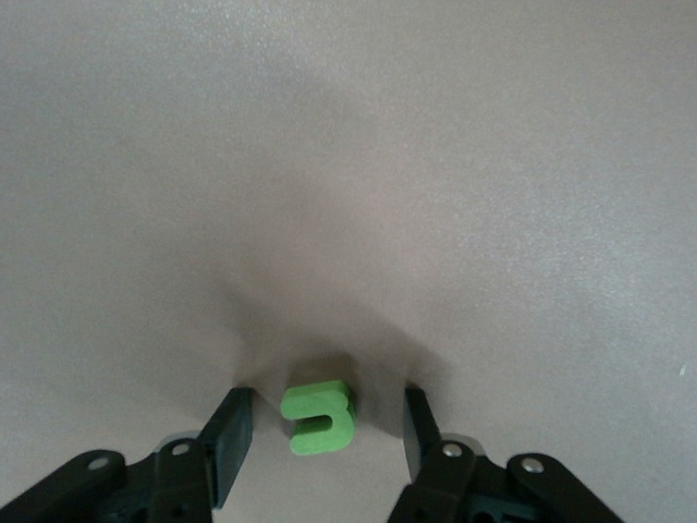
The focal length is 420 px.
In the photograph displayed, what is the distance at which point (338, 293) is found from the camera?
14.2 cm

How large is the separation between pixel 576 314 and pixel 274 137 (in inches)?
4.54

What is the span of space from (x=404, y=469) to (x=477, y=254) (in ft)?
0.274

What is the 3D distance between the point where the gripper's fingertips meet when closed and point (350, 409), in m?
0.025

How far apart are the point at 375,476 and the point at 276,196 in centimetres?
10.8

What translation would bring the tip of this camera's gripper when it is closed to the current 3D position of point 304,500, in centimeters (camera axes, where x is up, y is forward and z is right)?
(-2.6, -0.6, -0.8)

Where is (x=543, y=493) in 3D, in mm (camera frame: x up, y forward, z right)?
(-52, 96, 44)

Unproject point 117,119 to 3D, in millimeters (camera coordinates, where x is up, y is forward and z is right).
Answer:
(46, 132, -74)

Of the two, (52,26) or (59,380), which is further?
(59,380)

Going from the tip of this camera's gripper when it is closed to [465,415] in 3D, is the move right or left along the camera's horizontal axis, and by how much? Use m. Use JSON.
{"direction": "right", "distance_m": 0.051}

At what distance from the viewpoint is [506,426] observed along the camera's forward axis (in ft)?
0.494

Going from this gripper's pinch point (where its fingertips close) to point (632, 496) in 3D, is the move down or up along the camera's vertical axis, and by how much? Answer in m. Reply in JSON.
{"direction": "down", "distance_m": 0.023}

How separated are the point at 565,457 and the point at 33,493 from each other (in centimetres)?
16.2

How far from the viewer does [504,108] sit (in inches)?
5.07

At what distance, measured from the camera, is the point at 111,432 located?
0.507 ft

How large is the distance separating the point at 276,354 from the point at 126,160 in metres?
0.080

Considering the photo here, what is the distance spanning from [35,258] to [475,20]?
161 mm

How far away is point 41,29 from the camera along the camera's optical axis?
12.7cm

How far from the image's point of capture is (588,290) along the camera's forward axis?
0.459 ft

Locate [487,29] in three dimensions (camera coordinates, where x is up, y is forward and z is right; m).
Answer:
(0.070, 0.124, 0.040)

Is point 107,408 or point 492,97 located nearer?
point 492,97

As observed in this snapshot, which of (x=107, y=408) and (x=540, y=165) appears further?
(x=107, y=408)

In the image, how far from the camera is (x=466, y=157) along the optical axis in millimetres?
132

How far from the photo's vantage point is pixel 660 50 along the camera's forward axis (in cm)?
12.4

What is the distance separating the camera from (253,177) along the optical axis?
0.135 m
